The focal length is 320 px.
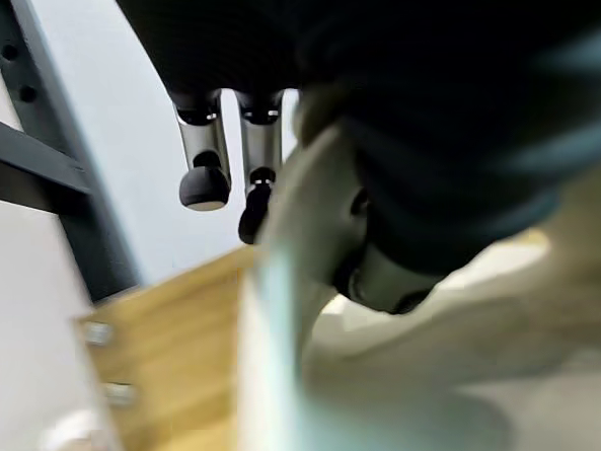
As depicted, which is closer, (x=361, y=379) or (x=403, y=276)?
(x=403, y=276)

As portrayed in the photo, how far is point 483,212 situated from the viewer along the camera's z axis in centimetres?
6.2

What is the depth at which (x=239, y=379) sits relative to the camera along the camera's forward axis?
16.3cm

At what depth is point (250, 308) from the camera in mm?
103

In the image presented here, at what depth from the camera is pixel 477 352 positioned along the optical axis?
0.496 ft

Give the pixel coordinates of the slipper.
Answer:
[312,310]

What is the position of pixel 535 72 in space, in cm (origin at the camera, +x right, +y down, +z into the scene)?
(3.4, -2.2, 4.6)

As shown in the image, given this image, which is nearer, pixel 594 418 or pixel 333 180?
pixel 333 180

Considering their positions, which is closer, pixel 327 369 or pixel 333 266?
pixel 333 266

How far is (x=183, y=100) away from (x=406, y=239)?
3.41 inches

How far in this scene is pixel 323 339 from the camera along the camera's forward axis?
16.5cm

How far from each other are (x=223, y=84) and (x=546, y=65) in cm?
7.5

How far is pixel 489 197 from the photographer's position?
0.195ft

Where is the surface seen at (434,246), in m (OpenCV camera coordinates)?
(0.031, 0.005, 0.072)

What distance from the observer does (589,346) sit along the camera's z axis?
0.148 metres

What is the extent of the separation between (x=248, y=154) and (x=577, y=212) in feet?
0.597

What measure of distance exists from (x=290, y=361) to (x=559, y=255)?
0.166 meters

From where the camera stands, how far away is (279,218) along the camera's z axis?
0.084m
